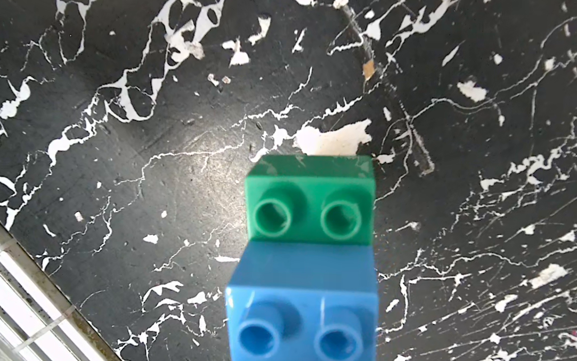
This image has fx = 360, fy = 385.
* **the point at (39, 359) depth:** 0.291 m
* **the point at (381, 270) to the point at (462, 188) dist:** 0.066 m
* **measured depth of the point at (156, 141):** 0.214 m
* **depth difference (the point at (461, 51) farther than the point at (269, 293)):** 0.097 m
* **estimated depth of the point at (381, 270):** 0.215 m
* **depth reading for the point at (159, 46):** 0.196 m
* **depth reading for the point at (462, 188):** 0.191 m
* **d(the point at (159, 46), the point at (461, 51)):** 0.156 m
